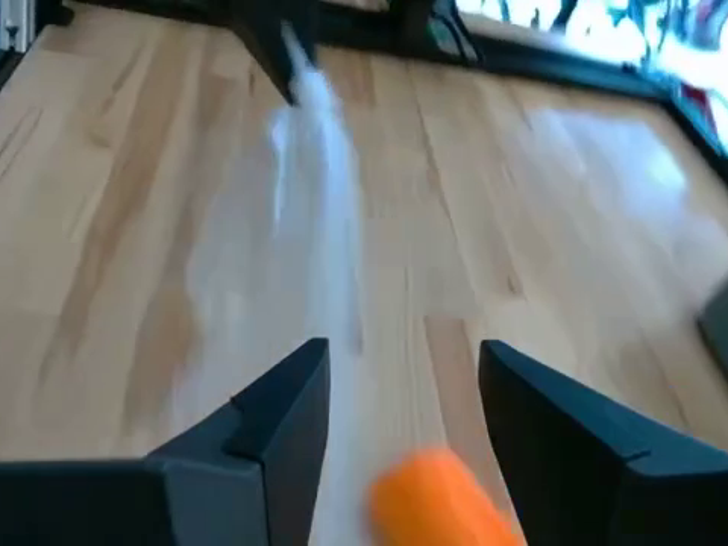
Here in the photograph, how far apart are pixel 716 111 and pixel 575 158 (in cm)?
28.7

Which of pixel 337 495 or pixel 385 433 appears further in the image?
pixel 385 433

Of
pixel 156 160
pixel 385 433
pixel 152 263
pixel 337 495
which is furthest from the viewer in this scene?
pixel 156 160

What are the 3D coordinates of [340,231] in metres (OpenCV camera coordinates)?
(-0.018, -0.031, 0.370)

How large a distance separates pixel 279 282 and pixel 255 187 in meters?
0.094

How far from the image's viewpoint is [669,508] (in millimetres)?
50

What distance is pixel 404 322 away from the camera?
1.080ft

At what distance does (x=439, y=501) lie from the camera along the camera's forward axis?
21.7cm

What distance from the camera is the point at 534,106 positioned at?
56.9cm

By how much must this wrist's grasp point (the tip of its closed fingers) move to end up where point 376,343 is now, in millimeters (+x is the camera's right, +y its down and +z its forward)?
(-2, 26, 204)

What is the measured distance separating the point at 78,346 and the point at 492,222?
1.042 feet

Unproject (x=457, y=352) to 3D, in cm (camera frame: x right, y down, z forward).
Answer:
(6.1, 5.2, 32.3)

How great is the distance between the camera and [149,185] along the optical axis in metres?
0.353

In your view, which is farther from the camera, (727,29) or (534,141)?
(727,29)

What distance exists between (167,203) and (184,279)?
0.070 meters

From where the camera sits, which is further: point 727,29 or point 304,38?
point 727,29

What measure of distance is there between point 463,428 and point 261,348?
5.05 inches

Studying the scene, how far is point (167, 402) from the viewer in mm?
257

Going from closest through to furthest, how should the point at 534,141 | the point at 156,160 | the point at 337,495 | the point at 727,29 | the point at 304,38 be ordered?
the point at 304,38 < the point at 337,495 < the point at 156,160 < the point at 534,141 < the point at 727,29

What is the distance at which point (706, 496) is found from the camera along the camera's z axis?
45 millimetres

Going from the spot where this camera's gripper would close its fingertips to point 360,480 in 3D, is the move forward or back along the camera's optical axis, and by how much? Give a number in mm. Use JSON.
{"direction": "forward", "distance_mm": 146}

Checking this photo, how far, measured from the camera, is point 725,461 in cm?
5.7

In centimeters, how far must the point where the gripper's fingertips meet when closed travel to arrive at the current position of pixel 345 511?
16.9

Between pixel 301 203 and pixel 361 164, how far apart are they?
0.260 ft

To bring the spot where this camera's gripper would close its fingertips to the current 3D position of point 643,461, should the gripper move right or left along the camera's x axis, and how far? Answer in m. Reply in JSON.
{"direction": "right", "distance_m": 0.023}

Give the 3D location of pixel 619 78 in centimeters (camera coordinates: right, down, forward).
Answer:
(34.0, -25.9, 65.1)

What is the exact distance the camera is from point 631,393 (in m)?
0.336
